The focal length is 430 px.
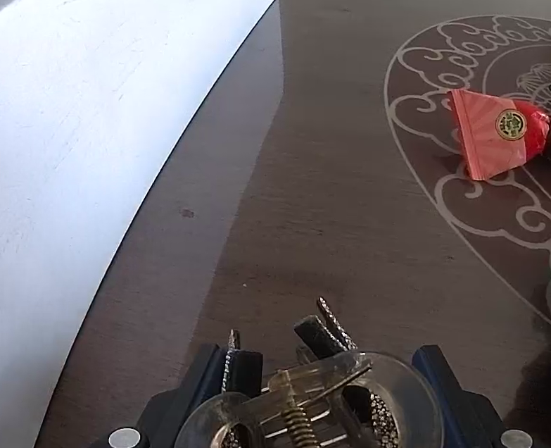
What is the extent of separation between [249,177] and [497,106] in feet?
0.361

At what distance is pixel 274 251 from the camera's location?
0.154 metres

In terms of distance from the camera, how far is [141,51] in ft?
0.472

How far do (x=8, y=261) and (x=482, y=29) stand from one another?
1.025 ft

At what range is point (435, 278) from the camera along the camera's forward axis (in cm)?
14.0

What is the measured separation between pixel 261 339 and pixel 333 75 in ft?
0.503

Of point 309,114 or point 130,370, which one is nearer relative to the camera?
point 130,370

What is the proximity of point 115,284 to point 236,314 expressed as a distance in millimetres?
47

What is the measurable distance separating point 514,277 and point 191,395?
117mm

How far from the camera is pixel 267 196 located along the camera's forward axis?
0.560 feet

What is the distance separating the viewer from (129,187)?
160 millimetres

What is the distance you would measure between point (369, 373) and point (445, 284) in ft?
0.216

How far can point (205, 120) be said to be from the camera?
208mm

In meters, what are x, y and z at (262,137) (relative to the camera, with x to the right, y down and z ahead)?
(-0.006, -0.039, 0.194)

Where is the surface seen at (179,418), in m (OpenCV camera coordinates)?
(-0.019, 0.037, 0.077)

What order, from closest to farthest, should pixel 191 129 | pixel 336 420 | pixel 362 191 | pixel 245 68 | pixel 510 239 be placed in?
pixel 336 420 < pixel 510 239 < pixel 362 191 < pixel 191 129 < pixel 245 68

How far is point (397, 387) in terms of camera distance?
0.083 m

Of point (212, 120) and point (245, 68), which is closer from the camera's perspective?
point (212, 120)

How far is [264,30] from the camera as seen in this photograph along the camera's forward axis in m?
0.270

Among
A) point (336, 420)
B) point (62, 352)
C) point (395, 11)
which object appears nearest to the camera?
point (336, 420)

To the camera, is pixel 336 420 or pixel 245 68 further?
pixel 245 68

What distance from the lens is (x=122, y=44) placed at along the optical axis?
0.131 meters

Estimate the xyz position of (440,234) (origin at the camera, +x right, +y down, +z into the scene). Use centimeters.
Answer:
(6.1, 0.3, 15.2)
